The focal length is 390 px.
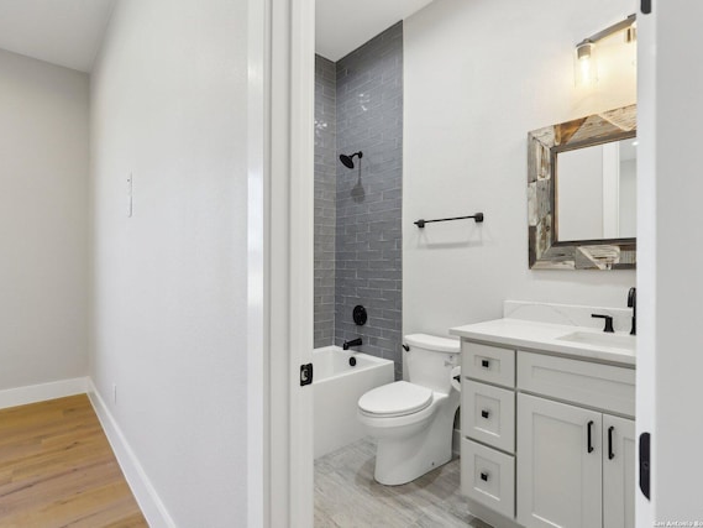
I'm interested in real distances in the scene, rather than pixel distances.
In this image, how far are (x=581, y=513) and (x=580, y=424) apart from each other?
1.06 ft

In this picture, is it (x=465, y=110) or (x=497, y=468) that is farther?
(x=465, y=110)

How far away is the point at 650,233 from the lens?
34 cm

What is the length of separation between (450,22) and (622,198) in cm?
153

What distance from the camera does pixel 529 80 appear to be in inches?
81.5

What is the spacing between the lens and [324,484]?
2.12m

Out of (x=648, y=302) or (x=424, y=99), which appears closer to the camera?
(x=648, y=302)

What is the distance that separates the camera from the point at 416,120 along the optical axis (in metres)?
2.65

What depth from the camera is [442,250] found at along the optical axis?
8.18ft

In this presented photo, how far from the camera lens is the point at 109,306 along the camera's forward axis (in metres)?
2.74

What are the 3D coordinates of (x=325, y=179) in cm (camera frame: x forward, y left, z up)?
(331, 21, 71)

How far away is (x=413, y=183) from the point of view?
8.80 feet

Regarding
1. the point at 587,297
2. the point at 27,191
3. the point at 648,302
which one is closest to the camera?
the point at 648,302

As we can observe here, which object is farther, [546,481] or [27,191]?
[27,191]

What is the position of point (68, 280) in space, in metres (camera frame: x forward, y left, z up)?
(3.51, 2.47, -0.14)

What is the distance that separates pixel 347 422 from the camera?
257cm

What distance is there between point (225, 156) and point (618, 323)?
1.76 m

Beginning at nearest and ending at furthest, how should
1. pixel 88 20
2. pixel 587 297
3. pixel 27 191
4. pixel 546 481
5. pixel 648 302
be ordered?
pixel 648 302 < pixel 546 481 < pixel 587 297 < pixel 88 20 < pixel 27 191

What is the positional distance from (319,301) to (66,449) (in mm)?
1907

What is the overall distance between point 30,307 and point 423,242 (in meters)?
3.27

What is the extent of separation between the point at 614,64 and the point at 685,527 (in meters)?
2.05

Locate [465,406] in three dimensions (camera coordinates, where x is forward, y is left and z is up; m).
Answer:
(1.80, -0.53, -0.66)

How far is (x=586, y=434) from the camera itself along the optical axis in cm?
139
